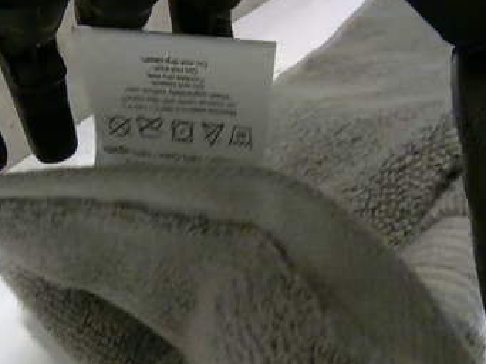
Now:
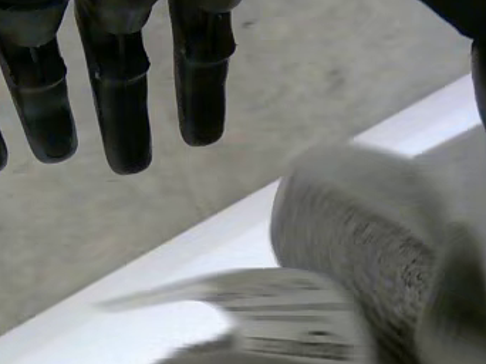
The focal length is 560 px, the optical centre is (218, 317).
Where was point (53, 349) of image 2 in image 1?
out of view
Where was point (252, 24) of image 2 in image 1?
out of view
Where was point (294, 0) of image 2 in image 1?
out of view
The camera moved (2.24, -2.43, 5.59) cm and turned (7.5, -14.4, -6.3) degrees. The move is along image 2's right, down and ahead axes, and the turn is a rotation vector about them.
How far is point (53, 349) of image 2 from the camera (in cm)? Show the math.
Match in image 1: out of view, so can't triangulate
Depth by eye ≈ 42.4 cm
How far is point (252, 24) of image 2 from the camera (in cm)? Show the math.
Match in image 1: out of view, so can't triangulate
Depth by eye ≈ 61.8 cm
